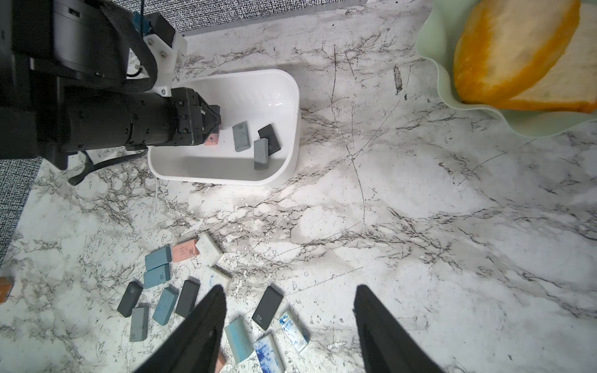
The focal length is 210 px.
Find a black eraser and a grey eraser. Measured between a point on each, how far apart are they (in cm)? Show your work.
Black eraser: pixel (270, 301), depth ≈ 28.6 cm
Grey eraser: pixel (241, 128), depth ≈ 36.7 cm
Difference across the image ≈ 24.6 cm
Depth difference = 36.7 - 28.6 = 8.1 cm
Distance = √(difference across the image² + depth difference²) = √(24.6² + 8.1²) = 25.9 cm
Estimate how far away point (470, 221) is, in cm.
25.1
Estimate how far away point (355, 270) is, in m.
0.274
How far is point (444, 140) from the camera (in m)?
0.281
